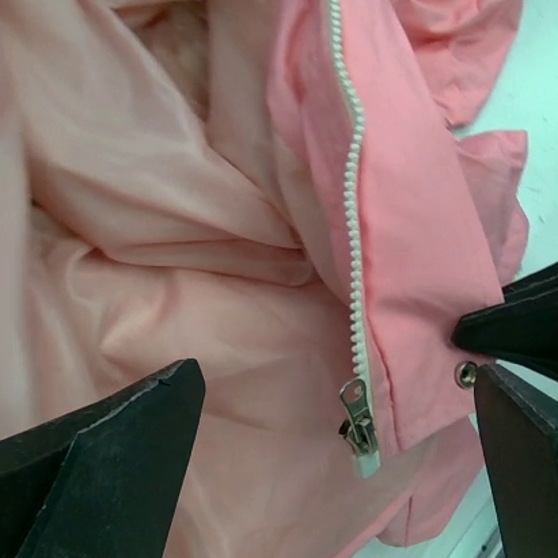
1. Would turning the camera right swing it toward or away from the snap stud?
Toward
2. As the camera sees it, are both 'the gripper isn't right of the snap stud' and 'the snap stud isn't left of the gripper' true?
Yes
